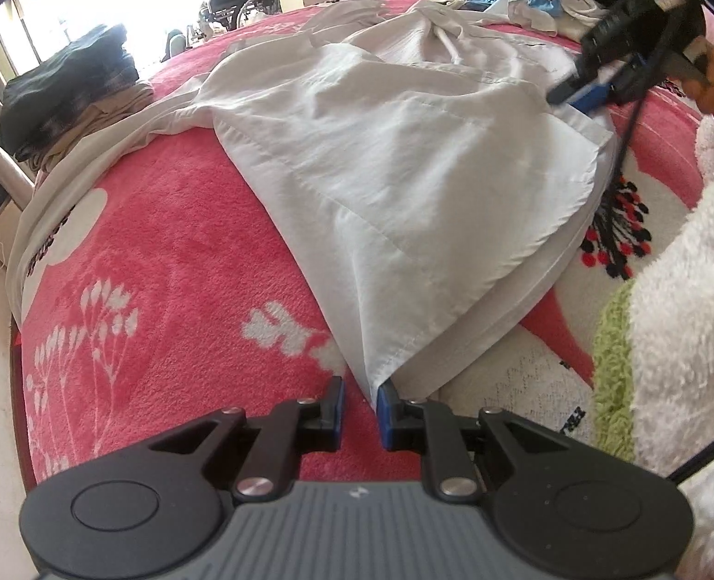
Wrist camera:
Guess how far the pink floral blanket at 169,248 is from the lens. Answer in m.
approx. 0.213m

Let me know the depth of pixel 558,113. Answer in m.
approx. 0.222m

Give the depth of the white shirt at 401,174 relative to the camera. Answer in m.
approx. 0.191m

